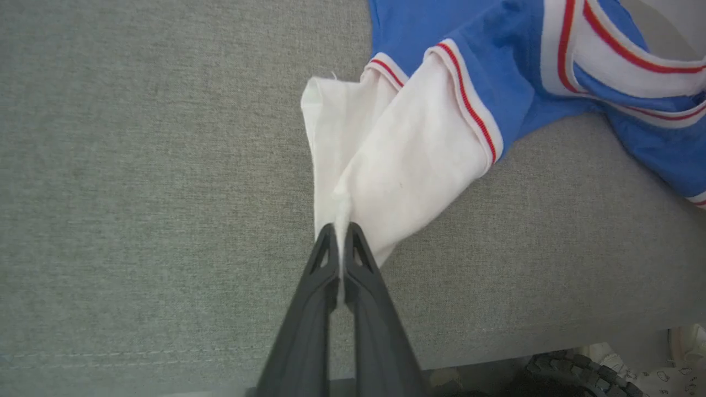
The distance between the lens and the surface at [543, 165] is 20 cm.
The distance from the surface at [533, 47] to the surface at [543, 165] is 8 cm.
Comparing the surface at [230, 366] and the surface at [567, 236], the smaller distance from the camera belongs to the surface at [230, 366].
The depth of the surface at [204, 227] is 14 cm.
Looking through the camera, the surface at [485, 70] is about 15 cm away.
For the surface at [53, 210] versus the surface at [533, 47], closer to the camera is the surface at [53, 210].
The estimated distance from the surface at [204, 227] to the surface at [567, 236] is 24 cm.
